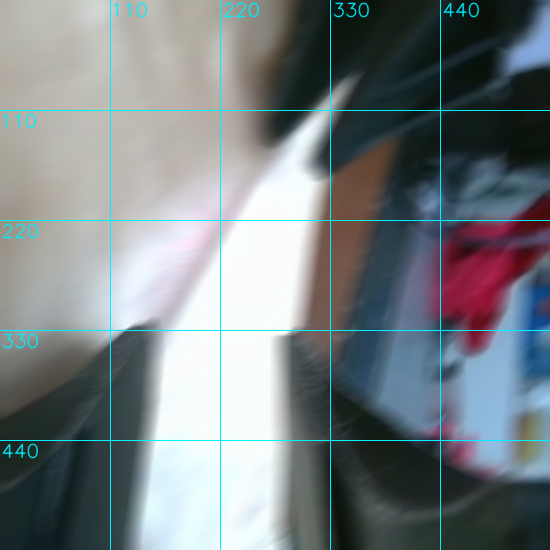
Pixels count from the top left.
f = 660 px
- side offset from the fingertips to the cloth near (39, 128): 4 cm to the left
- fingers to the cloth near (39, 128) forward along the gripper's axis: 3 cm
